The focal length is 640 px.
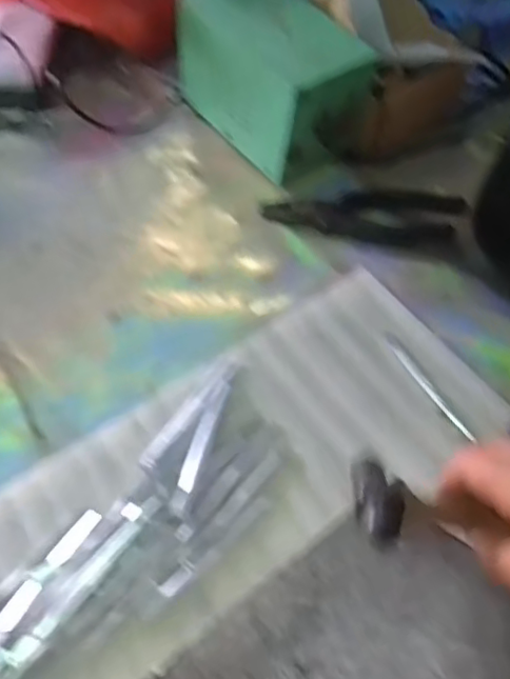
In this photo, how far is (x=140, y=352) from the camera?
48.3 centimetres

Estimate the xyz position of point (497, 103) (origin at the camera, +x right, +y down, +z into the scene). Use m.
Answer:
(0.235, -0.229, 0.633)

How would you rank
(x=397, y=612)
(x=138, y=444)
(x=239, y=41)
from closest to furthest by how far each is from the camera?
1. (x=397, y=612)
2. (x=138, y=444)
3. (x=239, y=41)

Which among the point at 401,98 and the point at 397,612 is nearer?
the point at 397,612

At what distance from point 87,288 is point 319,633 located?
31.9cm

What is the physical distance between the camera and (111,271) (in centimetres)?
52.9

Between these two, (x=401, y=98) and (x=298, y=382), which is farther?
(x=401, y=98)

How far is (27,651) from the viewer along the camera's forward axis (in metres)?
0.368

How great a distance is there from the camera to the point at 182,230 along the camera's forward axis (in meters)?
0.546

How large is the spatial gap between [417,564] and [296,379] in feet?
0.540

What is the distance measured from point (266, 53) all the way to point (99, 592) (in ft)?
1.362

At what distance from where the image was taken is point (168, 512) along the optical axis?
41.0cm

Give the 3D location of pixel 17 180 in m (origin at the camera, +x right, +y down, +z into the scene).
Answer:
(-0.216, -0.144, 0.582)

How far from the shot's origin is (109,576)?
15.07 inches

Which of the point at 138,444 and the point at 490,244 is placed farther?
the point at 490,244

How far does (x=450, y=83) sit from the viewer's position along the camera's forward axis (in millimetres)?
558

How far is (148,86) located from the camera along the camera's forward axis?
0.653 m

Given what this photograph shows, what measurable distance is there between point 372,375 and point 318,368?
4.0 cm

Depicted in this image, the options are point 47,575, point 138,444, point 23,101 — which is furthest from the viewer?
point 23,101

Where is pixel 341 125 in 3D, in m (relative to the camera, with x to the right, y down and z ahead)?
(0.078, -0.193, 0.586)

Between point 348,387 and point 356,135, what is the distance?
0.844ft

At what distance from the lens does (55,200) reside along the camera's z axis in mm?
568

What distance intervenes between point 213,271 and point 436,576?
291 mm
